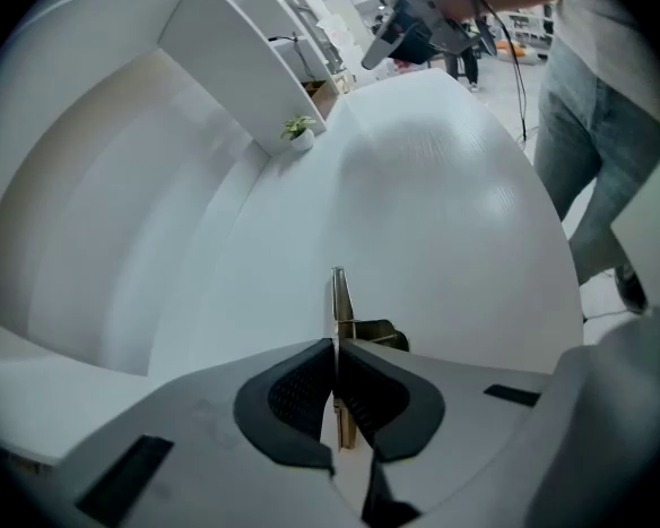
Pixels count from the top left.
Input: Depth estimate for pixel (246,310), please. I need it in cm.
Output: 24.2
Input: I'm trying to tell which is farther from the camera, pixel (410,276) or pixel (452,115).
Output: pixel (452,115)
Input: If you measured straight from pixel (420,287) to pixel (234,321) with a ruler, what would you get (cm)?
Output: 26.6
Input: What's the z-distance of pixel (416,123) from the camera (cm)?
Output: 22.9
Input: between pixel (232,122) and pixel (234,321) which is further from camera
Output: pixel (232,122)
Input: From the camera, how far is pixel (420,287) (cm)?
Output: 14.4
